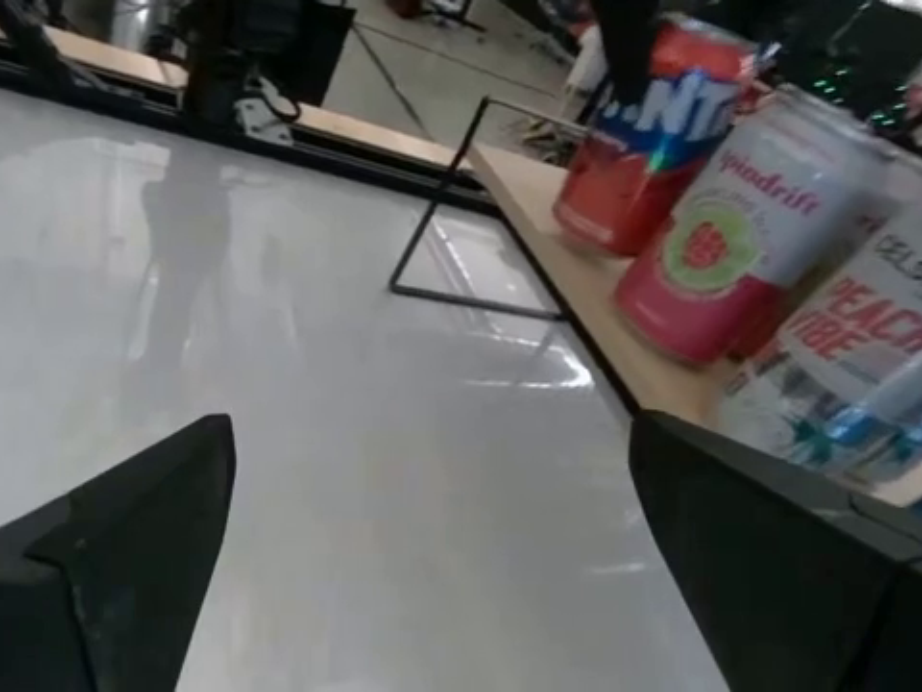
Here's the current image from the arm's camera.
<question>How far is the red-and-white canned beverage at pixel column 771, row 204 from me, looking through this camera?</question>
<answer>Close to 267 mm.</answer>
<question>Can the hand, opened 30 mm, get around the red-and-white canned beverage at pixel column 771, row 204?</question>
<answer>No</answer>
<question>Using depth, how far is the red-and-white canned beverage at pixel column 771, row 204 from the can at pixel column 652, row 141?</question>
<answer>I'd say 79 mm.</answer>
<question>Say the depth of the can at pixel column 652, row 141.</question>
<answer>325 mm from the camera.</answer>
